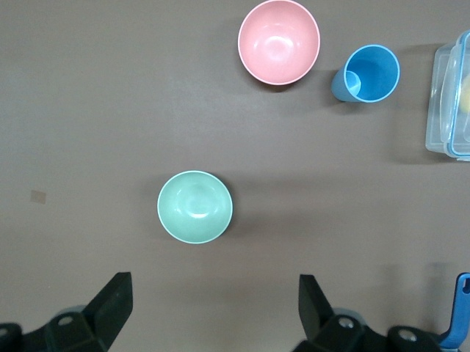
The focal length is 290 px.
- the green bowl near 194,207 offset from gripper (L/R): left 3 inches
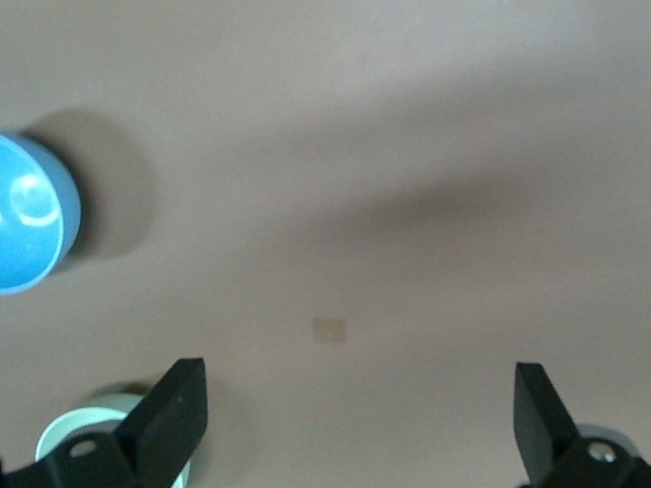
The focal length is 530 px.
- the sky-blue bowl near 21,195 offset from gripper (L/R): left 13 inches
